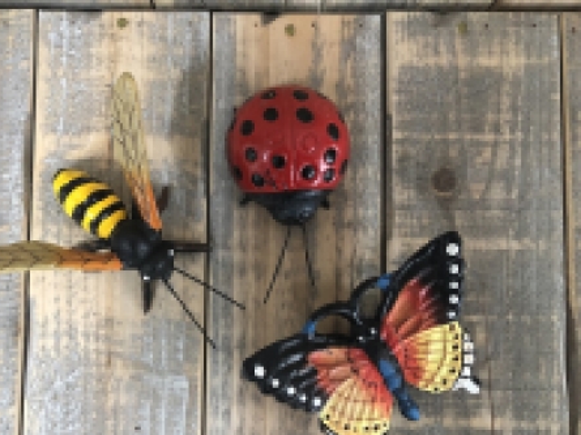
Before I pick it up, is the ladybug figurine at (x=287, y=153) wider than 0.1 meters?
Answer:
no
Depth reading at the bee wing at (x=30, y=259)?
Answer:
~0.506 meters
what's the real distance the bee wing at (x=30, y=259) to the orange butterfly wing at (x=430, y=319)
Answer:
~0.217 meters
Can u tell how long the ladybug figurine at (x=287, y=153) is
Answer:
~0.116 meters
